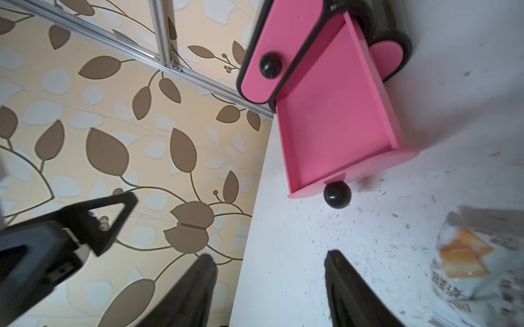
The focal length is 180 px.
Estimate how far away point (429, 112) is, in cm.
18.3
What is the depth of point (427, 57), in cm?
20.1
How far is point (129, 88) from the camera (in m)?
0.60
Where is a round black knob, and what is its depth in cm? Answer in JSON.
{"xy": [337, 192], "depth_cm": 20.3}
